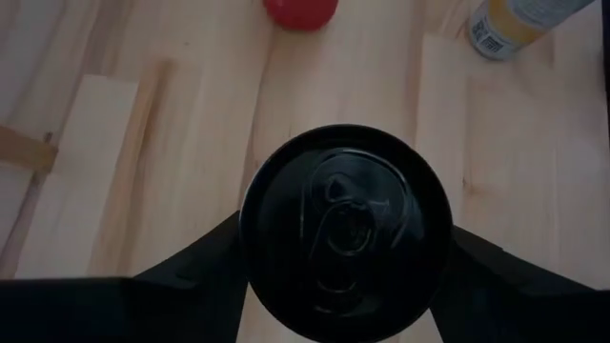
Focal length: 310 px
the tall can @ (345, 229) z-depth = 9 cm.
